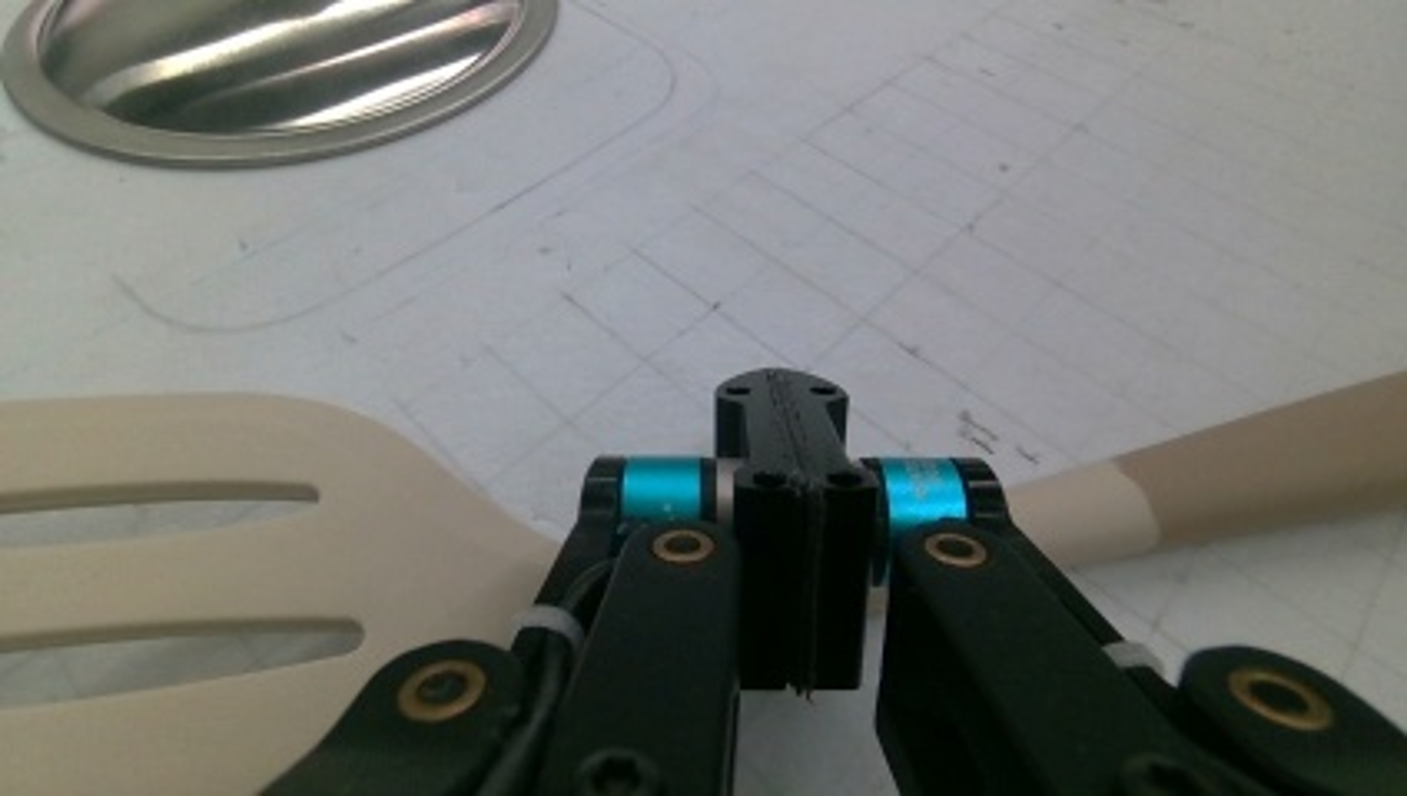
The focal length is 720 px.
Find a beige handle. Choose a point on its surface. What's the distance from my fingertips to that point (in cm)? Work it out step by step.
Where the fingertips would meet: pixel (765, 445), depth ≈ 11.4 cm
Beige handle: pixel (1302, 462), depth ≈ 11.8 cm
Forward = object depth - fingertip depth = 11.8 - 11.4 = 0.4 cm
Right of the fingertips ≈ 9.0 cm
Down from the fingertips ≈ 0.3 cm
Straight-line distance = sqrt(forward^2 + right^2 + down^2) = sqrt(0.4^2 + 9.0^2 + 0.3^2) = 9.0 cm
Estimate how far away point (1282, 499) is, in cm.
11.8
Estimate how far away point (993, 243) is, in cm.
16.5
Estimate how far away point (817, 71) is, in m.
0.20
